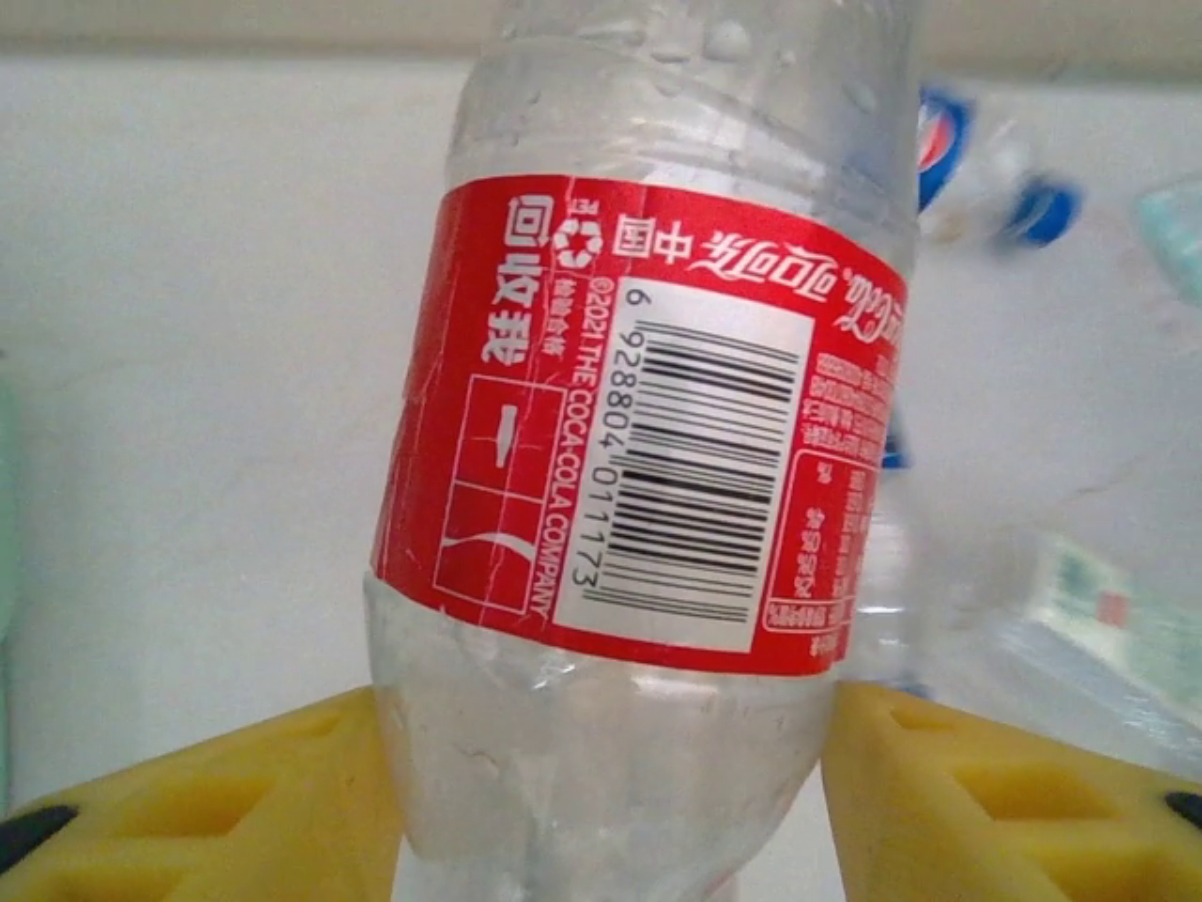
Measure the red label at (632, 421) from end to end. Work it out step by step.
Physical size: about 5.2 cm
Opposite edges: (409, 379), (876, 467)
Size in pixels = sqrt((876 - 409)^2 + (467 - 379)^2) = 475 px
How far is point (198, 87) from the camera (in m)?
0.314
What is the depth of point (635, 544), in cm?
6.8
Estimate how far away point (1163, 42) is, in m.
0.442
